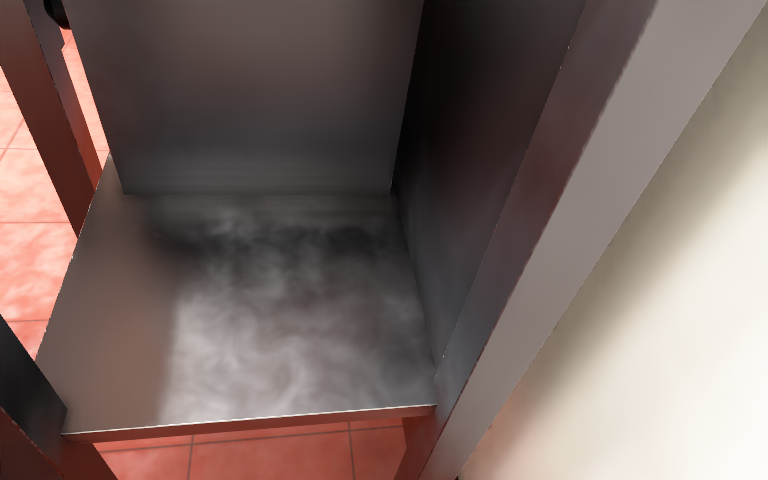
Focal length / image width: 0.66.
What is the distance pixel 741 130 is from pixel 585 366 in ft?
1.060

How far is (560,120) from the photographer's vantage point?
1.014ft

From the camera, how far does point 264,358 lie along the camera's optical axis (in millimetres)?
585

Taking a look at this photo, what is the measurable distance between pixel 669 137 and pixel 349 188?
541mm

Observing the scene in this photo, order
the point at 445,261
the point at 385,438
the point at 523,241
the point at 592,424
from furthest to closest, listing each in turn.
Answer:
1. the point at 385,438
2. the point at 592,424
3. the point at 445,261
4. the point at 523,241

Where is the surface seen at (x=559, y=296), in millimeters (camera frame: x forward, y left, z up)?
(393, -135, -43)

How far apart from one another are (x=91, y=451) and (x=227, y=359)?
0.186 meters

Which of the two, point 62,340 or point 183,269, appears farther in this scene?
point 183,269

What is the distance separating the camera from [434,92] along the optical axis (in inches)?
23.36

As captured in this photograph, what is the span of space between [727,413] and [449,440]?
0.277 meters

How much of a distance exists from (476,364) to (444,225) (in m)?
0.167

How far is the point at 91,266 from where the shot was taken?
2.104ft

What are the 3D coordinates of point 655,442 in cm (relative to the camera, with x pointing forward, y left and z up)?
(50.0, -26.6, -19.8)

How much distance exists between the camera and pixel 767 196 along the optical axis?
380mm

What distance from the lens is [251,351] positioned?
1.932 ft

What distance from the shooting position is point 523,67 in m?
0.373

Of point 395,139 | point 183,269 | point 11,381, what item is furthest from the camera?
point 395,139

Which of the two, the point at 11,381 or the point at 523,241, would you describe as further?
the point at 11,381

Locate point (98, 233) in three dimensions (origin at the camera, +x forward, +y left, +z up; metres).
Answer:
(0.679, 0.379, 0.009)

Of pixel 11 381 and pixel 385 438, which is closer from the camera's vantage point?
pixel 11 381

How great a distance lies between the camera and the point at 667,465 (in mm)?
485

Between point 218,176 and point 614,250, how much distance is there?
529mm

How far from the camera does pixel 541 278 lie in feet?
1.221
